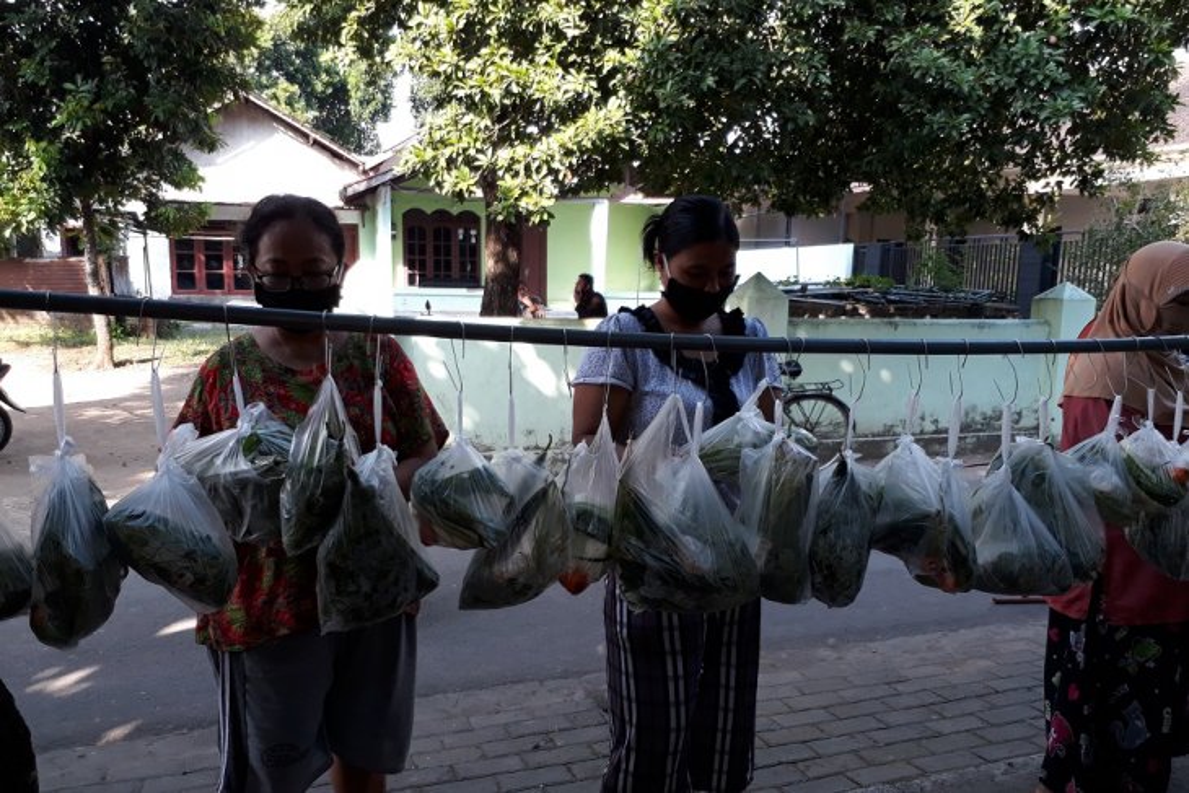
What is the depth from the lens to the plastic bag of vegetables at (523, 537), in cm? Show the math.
Edges: (551, 474), (462, 610)
True span across the line of sight ≈ 30.8 cm
Span in the image = √((551 - 462)² + (610 - 474)²) = 163 px
Focal length ≈ 880 px
Distance = focal length · true span / span in the image = 880 · 30.8 / 163 = 166.3 cm
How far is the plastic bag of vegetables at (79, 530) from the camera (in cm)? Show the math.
Edges: (67, 436), (65, 649)
True span across the line of sight ≈ 35.2 cm
Span in the image = √((67 - 65)² + (649 - 436)²) = 213 px
Distance = focal length · true span / span in the image = 880 · 35.2 / 213 = 145.4 cm
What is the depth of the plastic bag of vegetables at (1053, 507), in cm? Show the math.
Edges: (1019, 437), (1101, 567)
True span across the line of sight ≈ 34.0 cm
Span in the image = √((1101 - 1019)² + (567 - 437)²) = 154 px
Distance = focal length · true span / span in the image = 880 · 34.0 / 154 = 194.3 cm
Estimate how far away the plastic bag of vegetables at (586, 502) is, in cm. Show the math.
Edges: (605, 410), (580, 593)
True span across the line of sight ≈ 36.3 cm
Span in the image = √((605 - 580)² + (593 - 410)²) = 185 px
Distance = focal length · true span / span in the image = 880 · 36.3 / 185 = 172.7 cm
